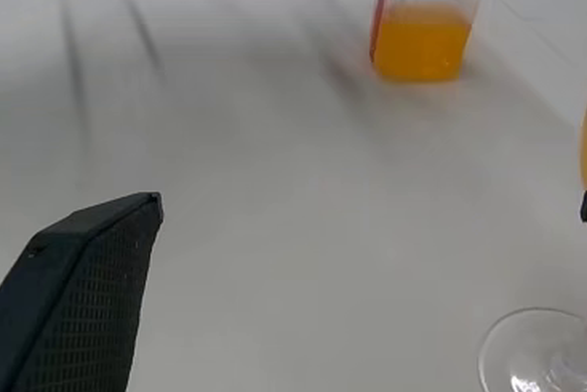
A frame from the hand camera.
position of the drink wrt camera, x right, y down, z forward, units millimeters? -> (64, -66, 365)
